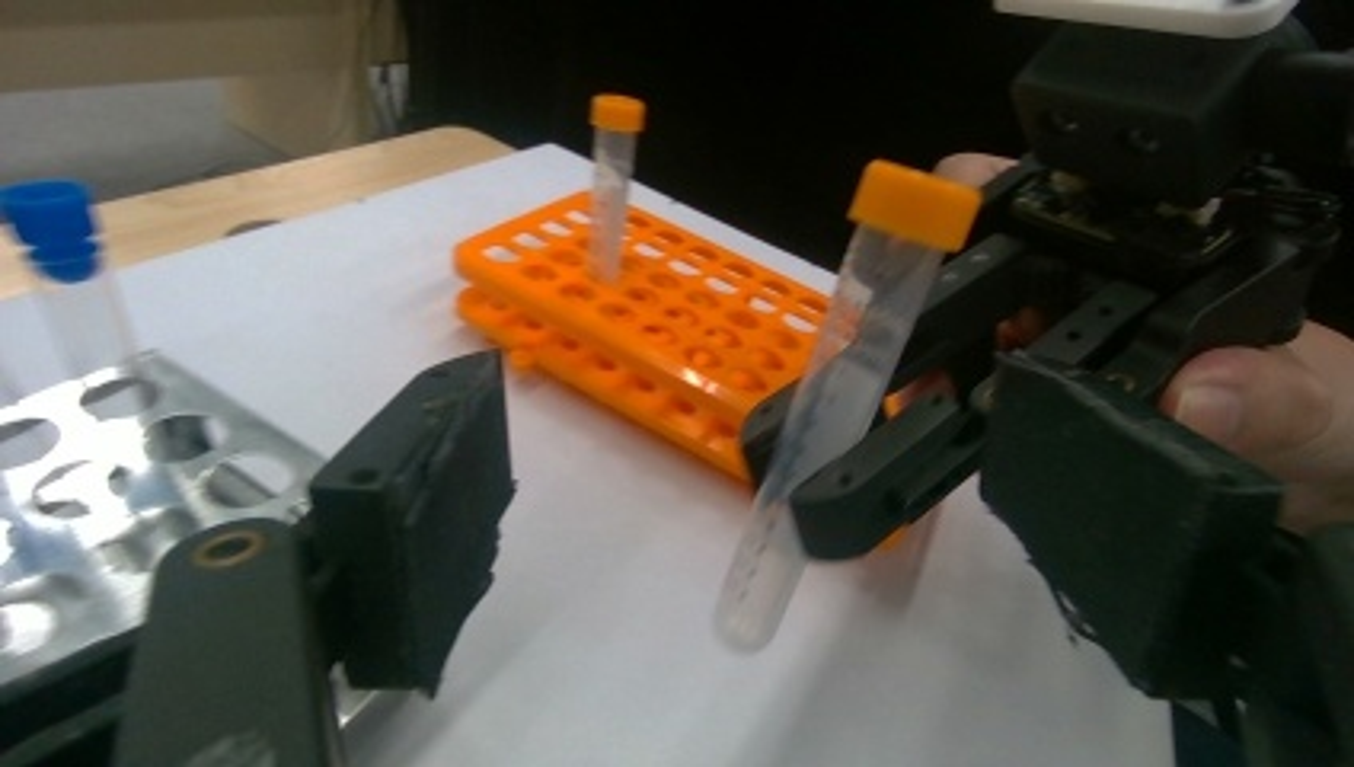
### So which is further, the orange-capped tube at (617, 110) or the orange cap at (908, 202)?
The orange-capped tube.

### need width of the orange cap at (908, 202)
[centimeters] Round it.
About 1cm.

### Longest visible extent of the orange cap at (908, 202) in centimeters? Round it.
About 2cm.

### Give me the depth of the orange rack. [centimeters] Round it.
About 31cm.

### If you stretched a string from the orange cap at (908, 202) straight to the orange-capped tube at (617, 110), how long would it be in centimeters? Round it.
About 20cm.

